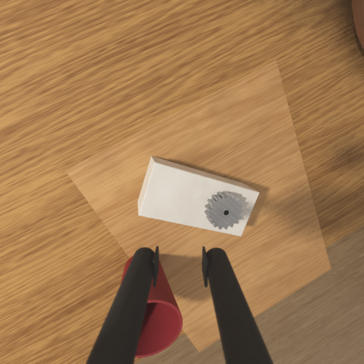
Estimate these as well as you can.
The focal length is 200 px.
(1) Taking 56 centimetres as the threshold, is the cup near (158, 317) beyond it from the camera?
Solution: No.
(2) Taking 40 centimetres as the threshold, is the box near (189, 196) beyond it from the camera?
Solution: No.
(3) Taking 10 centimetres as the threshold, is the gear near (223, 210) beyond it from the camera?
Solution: Yes.
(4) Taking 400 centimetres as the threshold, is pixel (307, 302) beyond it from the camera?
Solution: No.
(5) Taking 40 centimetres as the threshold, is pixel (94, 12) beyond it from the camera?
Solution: No.
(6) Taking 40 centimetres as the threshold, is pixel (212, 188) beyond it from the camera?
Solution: No.
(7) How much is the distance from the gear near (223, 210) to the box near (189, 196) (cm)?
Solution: 4.0 centimetres.
